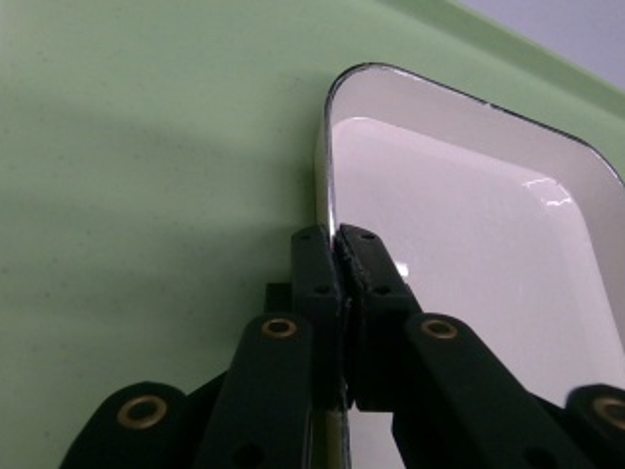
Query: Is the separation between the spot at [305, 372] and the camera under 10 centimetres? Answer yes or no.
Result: Yes.
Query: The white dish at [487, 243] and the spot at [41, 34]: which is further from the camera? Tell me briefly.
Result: The white dish at [487, 243].
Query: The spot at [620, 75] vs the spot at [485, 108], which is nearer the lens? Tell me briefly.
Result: the spot at [485, 108]
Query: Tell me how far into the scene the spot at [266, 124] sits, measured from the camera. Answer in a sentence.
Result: The depth is 13.5 centimetres.
